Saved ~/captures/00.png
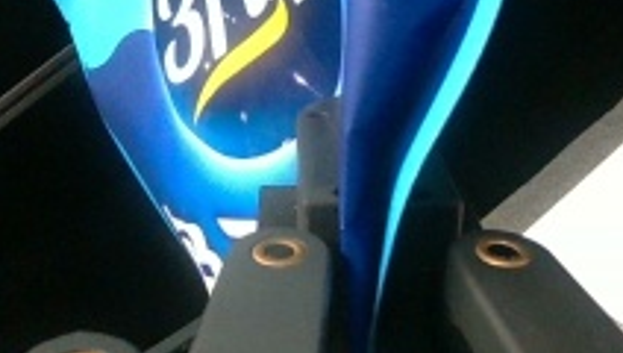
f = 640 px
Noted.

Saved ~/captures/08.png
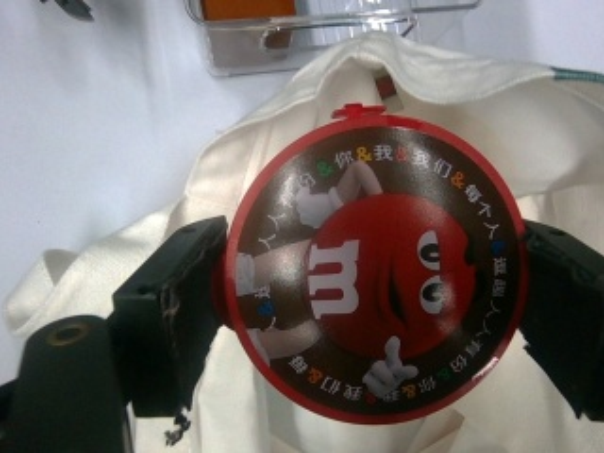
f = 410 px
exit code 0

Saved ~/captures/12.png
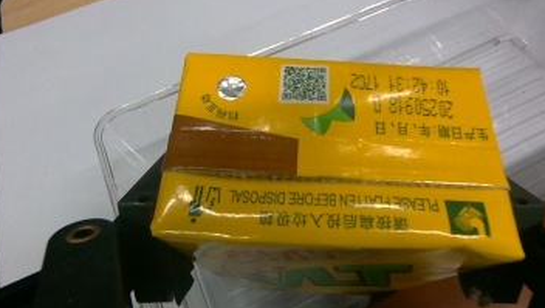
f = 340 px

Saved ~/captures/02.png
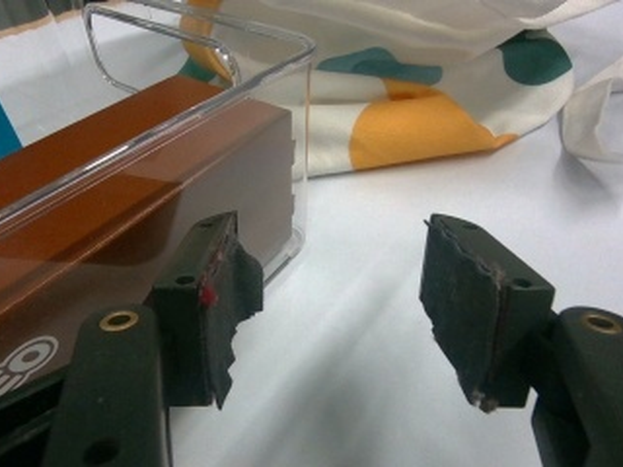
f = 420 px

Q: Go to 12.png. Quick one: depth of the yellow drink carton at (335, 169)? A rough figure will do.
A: 3 inches
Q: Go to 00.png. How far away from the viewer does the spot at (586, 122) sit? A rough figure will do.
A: 59 inches
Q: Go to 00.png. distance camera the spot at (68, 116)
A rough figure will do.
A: 42 inches
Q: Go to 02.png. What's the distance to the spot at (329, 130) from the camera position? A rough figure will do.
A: 8 inches
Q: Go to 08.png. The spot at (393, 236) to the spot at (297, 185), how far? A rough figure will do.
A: 1 inch
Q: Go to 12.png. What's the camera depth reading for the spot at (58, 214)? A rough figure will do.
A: 8 inches
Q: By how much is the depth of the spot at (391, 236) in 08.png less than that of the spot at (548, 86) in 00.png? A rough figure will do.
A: 53 inches
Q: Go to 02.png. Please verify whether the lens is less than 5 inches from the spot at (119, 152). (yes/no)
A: Yes
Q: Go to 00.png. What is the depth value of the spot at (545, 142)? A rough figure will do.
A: 58 inches
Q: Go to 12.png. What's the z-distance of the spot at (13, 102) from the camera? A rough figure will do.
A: 10 inches
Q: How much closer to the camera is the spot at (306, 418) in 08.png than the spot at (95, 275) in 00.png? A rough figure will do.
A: 36 inches
